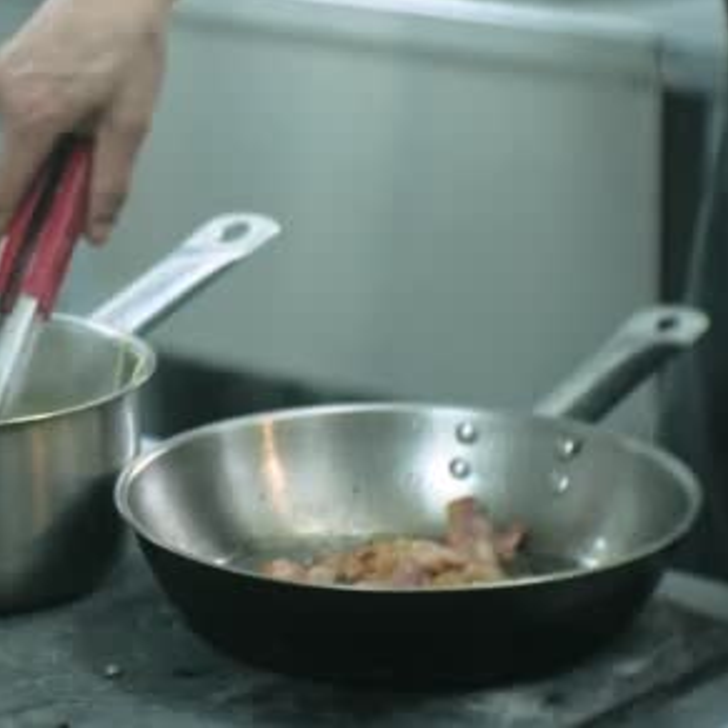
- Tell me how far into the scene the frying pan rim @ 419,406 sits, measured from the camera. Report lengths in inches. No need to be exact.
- 73 inches
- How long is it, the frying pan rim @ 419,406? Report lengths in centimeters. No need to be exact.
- 26 centimeters
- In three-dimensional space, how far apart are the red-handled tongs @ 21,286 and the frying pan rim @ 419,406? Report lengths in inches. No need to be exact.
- 8 inches
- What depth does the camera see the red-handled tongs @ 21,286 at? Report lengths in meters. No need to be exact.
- 1.79 meters
